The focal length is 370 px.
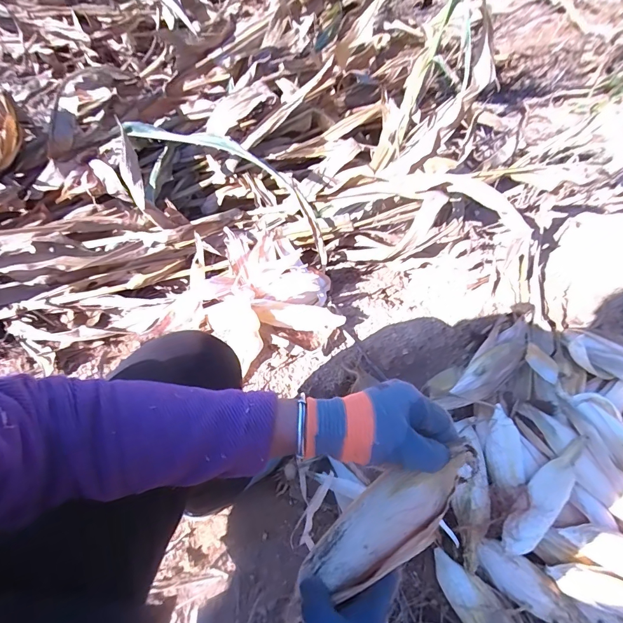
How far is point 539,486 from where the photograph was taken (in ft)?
2.121

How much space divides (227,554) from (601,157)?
1145mm

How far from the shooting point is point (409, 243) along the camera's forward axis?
0.981 metres

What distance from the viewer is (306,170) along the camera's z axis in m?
1.260

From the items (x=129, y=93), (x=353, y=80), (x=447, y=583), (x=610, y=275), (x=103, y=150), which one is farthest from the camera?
(x=353, y=80)

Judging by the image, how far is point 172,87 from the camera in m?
1.184

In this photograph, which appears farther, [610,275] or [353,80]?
[353,80]

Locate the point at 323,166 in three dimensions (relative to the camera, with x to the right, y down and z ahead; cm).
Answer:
(3.9, -48.3, 123.9)

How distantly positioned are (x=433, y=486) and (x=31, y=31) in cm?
251.7

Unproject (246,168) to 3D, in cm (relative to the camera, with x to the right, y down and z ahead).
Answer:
(-21.8, -47.9, 124.6)

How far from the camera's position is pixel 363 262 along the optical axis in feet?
3.547

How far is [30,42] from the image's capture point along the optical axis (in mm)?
1788

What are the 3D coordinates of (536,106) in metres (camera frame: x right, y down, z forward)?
(1.002, -0.914, 1.662)

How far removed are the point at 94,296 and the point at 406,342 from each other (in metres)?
0.817

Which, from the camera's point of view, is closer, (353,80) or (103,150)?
(103,150)

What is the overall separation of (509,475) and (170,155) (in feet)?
4.064

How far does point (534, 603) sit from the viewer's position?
1.958ft

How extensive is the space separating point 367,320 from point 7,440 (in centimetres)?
69.8

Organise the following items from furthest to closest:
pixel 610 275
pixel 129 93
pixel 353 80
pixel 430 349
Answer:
1. pixel 353 80
2. pixel 129 93
3. pixel 610 275
4. pixel 430 349

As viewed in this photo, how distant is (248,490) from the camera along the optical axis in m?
0.735

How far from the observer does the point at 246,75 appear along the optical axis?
1.325 meters

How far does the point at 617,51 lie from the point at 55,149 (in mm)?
2388

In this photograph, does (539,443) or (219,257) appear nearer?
(539,443)
